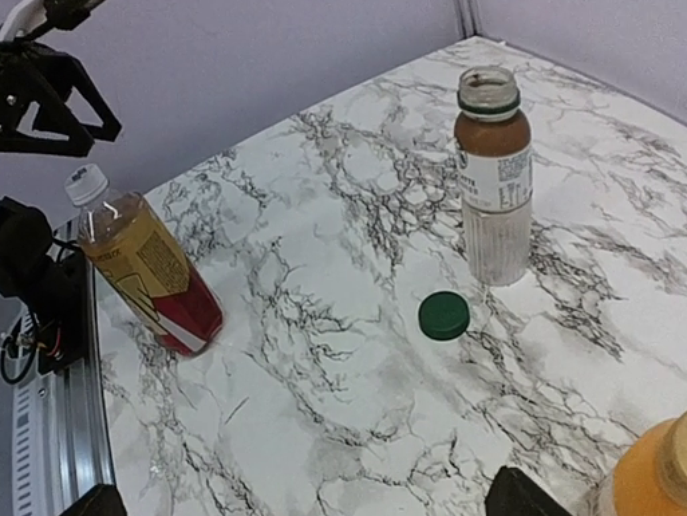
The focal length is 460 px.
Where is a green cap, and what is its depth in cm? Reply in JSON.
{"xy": [445, 314], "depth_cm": 33.7}
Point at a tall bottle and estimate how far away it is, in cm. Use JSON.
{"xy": [126, 241], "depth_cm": 32.1}
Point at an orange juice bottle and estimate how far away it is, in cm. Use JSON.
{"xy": [666, 492], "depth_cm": 13.2}
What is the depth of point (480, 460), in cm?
26.5
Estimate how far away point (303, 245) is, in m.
0.458
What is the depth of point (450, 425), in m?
0.288
